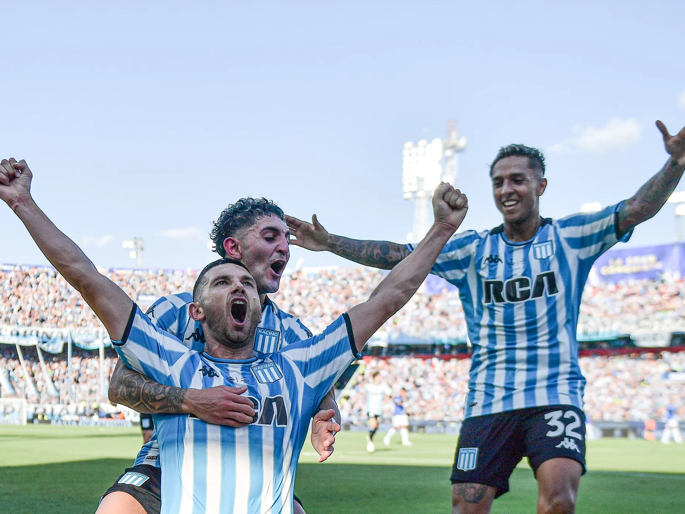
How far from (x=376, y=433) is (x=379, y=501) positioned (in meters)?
21.1

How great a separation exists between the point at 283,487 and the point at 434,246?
1.22 m

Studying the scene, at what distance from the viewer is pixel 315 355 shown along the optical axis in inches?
131

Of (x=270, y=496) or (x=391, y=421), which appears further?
(x=391, y=421)

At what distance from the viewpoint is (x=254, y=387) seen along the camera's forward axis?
313 centimetres

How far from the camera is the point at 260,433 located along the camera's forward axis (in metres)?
3.07

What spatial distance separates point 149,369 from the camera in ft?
10.3

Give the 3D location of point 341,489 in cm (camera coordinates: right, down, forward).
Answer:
(-1, 331, 1105)

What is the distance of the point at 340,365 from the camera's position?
3363mm

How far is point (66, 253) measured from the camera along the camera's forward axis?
2.96m

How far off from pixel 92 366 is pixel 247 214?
4252 centimetres

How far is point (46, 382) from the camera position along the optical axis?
143 ft

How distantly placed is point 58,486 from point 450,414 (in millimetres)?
26892

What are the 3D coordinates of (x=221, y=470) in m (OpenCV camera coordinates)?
(-0.47, 0.83, 3.01)

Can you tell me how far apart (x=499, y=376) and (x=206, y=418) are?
237cm

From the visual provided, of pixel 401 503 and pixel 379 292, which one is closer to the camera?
pixel 379 292

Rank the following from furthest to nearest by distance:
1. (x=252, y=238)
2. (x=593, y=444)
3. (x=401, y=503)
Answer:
(x=593, y=444)
(x=401, y=503)
(x=252, y=238)

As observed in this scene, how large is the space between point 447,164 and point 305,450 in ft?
186

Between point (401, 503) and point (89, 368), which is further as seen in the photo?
point (89, 368)

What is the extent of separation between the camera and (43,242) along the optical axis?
3001 mm

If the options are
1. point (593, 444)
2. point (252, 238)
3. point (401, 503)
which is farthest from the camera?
point (593, 444)

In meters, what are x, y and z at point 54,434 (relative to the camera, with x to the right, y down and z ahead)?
(-9.90, 6.09, 26.61)

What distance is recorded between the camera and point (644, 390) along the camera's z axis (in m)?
32.7
